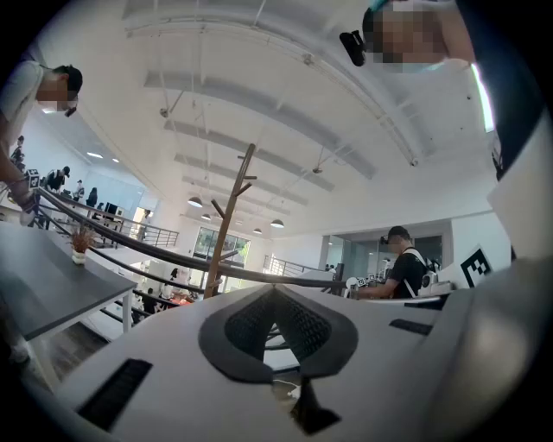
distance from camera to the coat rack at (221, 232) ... 0.50m
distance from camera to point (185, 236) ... 5.73m
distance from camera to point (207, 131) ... 2.83m
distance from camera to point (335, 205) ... 4.20m
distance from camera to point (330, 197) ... 4.38m
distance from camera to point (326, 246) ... 4.51m
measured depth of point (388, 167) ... 2.52m
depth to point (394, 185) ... 2.74m
